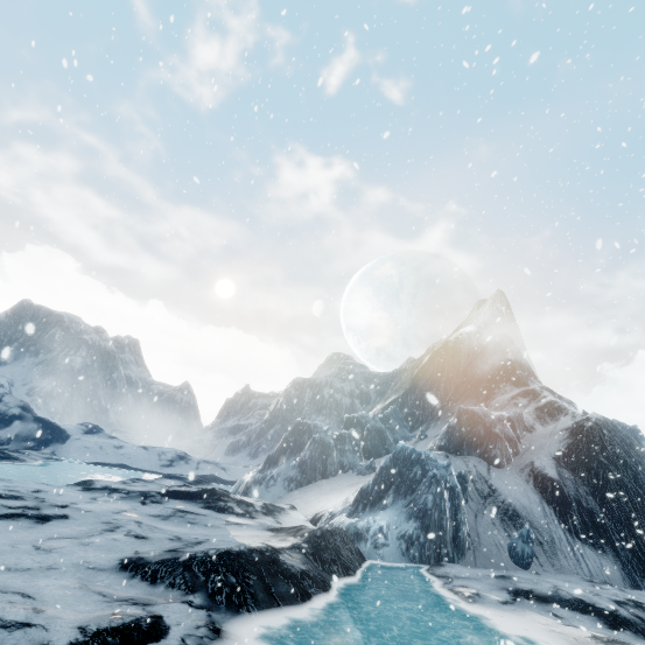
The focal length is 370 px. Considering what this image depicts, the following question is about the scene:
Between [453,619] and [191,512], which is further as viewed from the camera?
[191,512]

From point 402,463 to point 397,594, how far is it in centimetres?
1112

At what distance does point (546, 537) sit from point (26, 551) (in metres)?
24.1

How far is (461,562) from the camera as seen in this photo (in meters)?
19.6

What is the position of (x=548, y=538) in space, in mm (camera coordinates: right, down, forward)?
(12836, 12252, 21042)

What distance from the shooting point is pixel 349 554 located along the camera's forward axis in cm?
1604

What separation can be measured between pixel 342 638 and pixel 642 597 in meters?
16.8

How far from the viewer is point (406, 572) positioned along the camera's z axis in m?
17.5

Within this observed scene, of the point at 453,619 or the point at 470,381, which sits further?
the point at 470,381

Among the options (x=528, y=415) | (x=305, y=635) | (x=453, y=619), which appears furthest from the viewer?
(x=528, y=415)

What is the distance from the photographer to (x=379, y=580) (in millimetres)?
15698

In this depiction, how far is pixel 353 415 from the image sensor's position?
43.3 m

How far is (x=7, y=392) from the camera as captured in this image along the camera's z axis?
165 ft

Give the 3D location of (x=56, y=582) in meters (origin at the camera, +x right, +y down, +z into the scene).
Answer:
(-6.16, 6.08, 9.00)

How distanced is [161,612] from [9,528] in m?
7.73

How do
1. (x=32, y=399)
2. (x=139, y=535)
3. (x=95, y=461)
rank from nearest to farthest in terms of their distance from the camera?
(x=139, y=535) < (x=95, y=461) < (x=32, y=399)

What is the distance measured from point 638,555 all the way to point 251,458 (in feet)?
212

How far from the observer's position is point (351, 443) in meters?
38.3

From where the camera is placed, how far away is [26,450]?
4034cm

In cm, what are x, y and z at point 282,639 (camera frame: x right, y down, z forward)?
(-90, 740, 888)

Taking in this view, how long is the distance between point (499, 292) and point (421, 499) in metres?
47.5

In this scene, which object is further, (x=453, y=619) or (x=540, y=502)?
(x=540, y=502)

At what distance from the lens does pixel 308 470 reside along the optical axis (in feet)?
108
